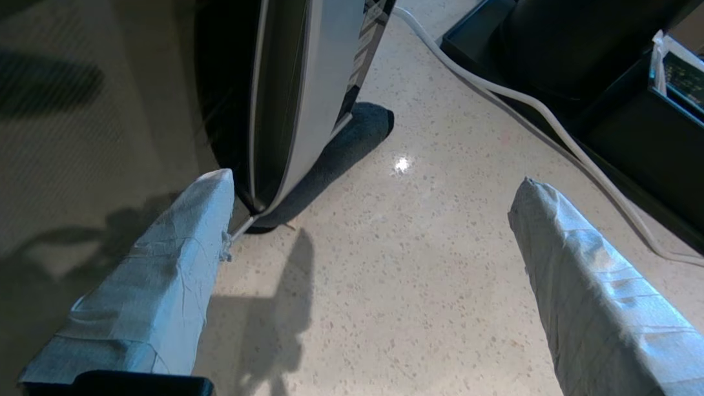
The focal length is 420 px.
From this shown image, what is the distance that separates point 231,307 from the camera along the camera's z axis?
0.28m

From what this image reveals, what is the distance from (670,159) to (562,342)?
371mm

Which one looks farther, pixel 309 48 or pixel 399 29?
pixel 399 29

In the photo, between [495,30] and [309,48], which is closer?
[309,48]

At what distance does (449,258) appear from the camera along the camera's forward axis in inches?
13.14

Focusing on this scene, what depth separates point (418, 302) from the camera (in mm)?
312

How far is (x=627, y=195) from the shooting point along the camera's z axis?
1.334 feet

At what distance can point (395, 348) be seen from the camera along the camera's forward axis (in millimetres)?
292

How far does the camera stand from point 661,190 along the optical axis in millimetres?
398

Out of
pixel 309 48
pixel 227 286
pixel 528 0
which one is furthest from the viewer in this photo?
pixel 528 0

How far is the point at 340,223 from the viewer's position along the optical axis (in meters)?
0.33

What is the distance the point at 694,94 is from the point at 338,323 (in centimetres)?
39.2

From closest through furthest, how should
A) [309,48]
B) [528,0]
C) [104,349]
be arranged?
[104,349] < [309,48] < [528,0]

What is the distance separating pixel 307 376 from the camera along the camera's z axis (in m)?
0.27

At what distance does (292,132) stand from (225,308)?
0.545 ft

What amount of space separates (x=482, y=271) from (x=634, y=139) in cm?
19.1

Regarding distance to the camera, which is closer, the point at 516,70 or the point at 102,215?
the point at 102,215

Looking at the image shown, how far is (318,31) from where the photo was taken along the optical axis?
135 mm

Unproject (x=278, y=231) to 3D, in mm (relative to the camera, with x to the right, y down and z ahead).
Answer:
(-56, 25, 312)

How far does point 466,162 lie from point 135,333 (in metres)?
0.34

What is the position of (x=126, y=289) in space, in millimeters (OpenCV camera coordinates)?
(-44, 18, 78)

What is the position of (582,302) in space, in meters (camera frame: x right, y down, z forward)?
(0.049, 0.022, 0.089)

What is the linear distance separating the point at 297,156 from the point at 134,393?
0.13 metres
